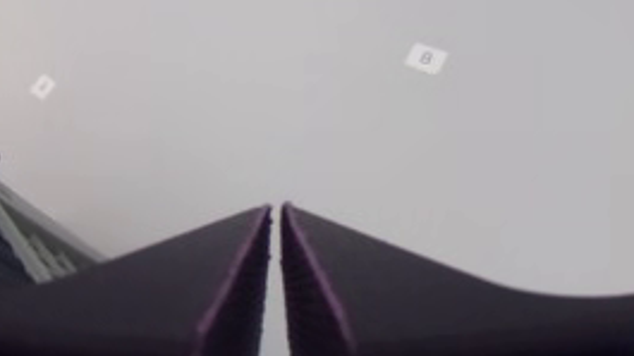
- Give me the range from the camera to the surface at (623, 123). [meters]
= 0.22
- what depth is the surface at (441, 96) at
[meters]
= 0.25
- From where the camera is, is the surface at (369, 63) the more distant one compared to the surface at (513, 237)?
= yes
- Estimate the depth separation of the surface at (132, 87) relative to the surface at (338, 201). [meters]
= 0.05
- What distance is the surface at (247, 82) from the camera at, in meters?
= 0.28
